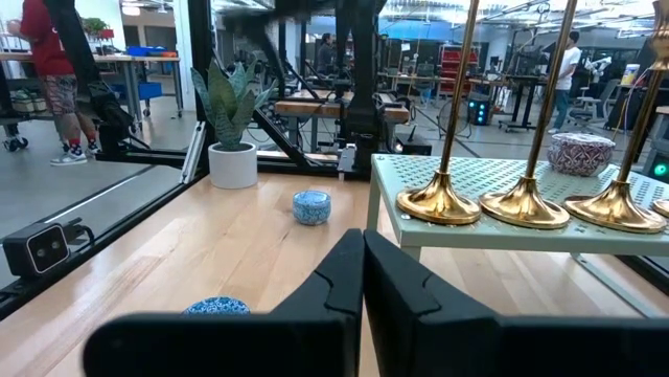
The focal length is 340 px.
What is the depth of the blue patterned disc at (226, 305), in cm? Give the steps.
Real span ≈ 4.7 cm
Edge pixels: (192, 305), (246, 305)
Apparent span = 246 - 192 = 54 px
Distance = focal length * real span / apparent span = 340 * 4.7 / 54 = 29.6 cm
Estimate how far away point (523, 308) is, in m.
0.376
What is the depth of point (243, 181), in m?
0.675
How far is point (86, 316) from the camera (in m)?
0.331
